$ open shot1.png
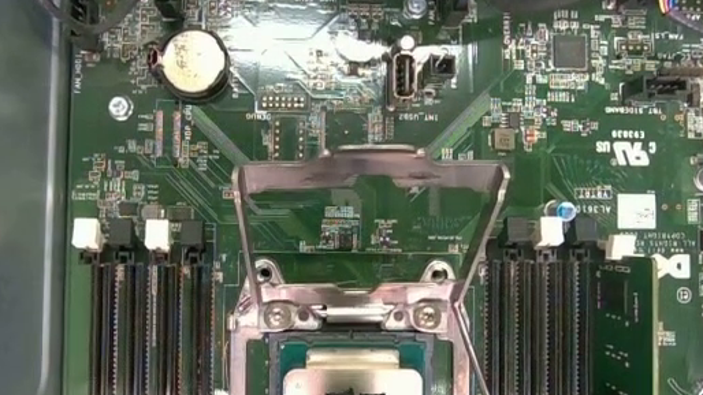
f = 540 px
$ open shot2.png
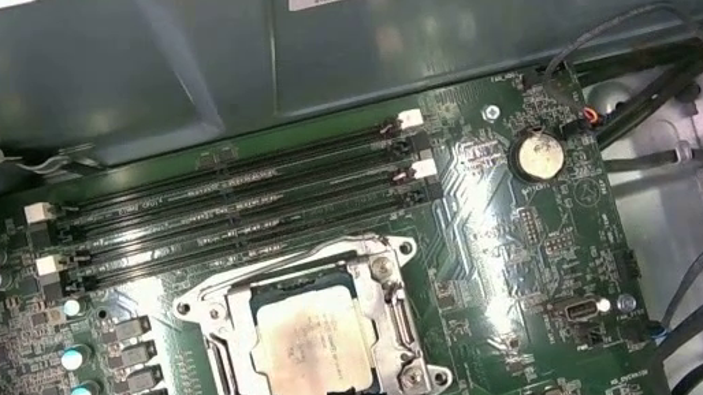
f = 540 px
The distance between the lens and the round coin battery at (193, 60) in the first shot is 169 millimetres.
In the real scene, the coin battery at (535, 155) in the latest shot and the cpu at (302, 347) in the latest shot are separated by 127 millimetres, point to point.
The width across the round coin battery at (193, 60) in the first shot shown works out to 23 millimetres.
